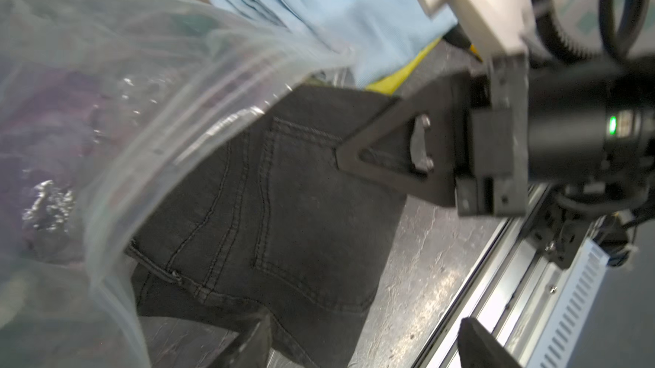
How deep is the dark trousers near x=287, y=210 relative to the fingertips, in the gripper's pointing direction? 9.1 cm
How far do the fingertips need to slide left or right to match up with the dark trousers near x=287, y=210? Left: 5.0 cm
